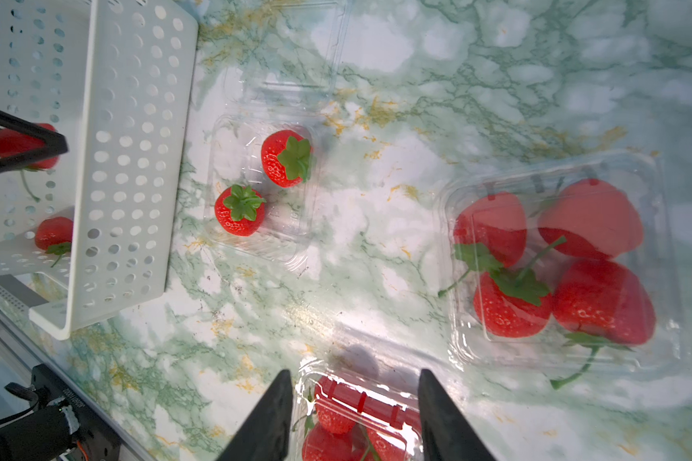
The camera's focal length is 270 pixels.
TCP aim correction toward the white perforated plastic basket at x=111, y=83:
18 centimeters to the left and 9 centimeters up.
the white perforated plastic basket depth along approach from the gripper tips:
16 centimeters.
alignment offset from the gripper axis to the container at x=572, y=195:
12 centimeters to the right and 4 centimeters up.
